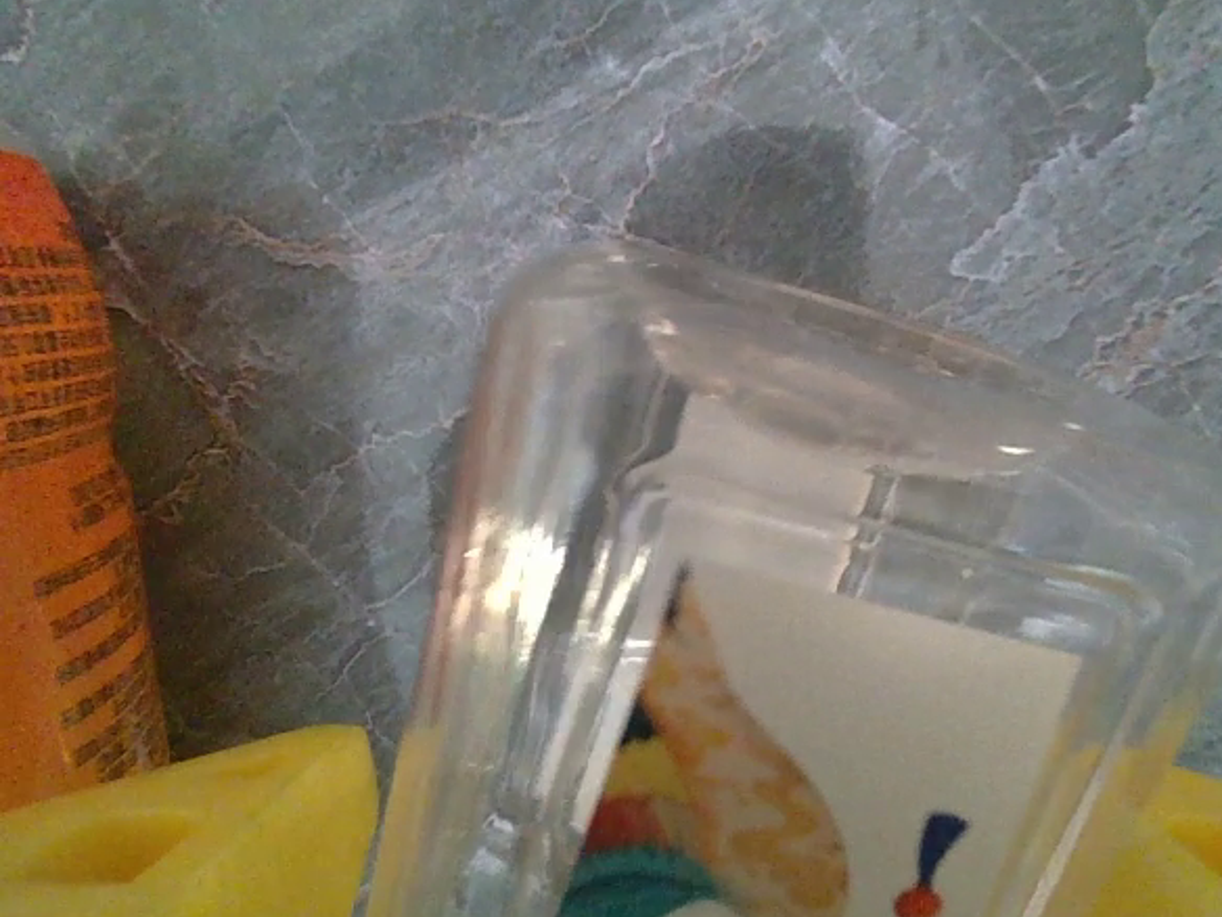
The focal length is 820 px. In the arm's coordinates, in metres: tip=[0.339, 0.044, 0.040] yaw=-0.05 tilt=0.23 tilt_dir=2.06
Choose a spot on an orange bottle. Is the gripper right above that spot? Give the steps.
Orange bottle: at (63, 488)
Going straight down, the gripper lands at: (701, 658)
Error right in the image ≈ -0.065 m
Error up in the image ≈ 0.033 m
Image right, in the arm's axes = (cos(yaw), sin(yaw)) = (cos(-0.05), sin(-0.05)) = (0.999, -0.050)
Image up, in the arm's axes = (-sin(yaw), cos(yaw)) = (0.050, 0.999)
Move = error right × image right + error up × image up = -0.065 × (0.999, -0.050) + 0.033 × (0.050, 0.999) = (-0.063, 0.036) m
Goal = tip + move = (0.339, 0.044) + (-0.063, 0.036) = (0.276, 0.080) m
Distance to move = √((-0.063)² + 0.036²) = 0.073 m
Lined up (within 0.02 m)? 0.073 ≥ 0.02, so no
